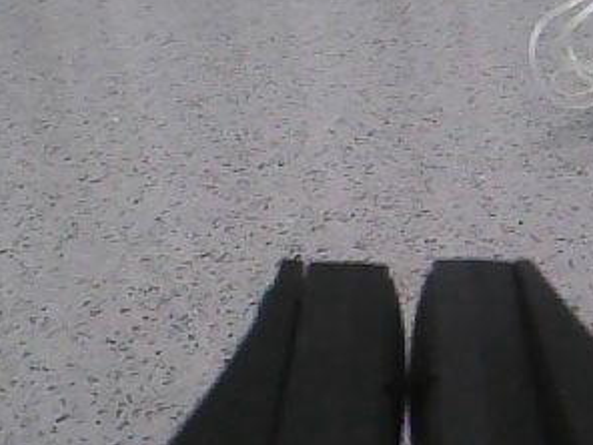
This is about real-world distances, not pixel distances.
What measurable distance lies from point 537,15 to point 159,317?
27.0cm

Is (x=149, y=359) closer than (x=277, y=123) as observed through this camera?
Yes

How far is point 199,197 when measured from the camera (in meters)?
0.346

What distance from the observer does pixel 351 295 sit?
107 mm

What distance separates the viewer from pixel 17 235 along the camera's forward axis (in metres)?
0.340

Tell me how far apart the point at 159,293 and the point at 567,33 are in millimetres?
242

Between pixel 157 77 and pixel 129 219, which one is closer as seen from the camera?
pixel 129 219

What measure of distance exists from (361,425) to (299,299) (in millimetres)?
23

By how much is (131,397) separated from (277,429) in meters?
0.177

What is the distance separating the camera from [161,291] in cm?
29.6

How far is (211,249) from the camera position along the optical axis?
12.35 inches

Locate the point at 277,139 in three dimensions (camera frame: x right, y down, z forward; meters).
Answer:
(-0.007, -0.032, 0.378)

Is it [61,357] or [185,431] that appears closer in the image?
[185,431]

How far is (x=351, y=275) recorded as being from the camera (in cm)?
11.1

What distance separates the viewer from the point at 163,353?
0.886 ft

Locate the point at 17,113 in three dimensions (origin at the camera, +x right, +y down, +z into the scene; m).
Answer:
(-0.119, -0.048, 0.439)

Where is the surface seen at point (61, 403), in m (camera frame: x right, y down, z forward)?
(-0.057, 0.044, 0.259)

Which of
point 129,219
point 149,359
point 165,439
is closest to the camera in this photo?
point 165,439

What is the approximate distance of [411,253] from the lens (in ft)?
0.965

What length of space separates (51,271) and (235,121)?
0.111m

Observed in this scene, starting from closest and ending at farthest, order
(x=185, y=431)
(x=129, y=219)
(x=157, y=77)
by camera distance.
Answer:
(x=185, y=431) → (x=129, y=219) → (x=157, y=77)

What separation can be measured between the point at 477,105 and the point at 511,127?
0.026m

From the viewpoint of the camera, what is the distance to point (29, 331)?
28.9cm
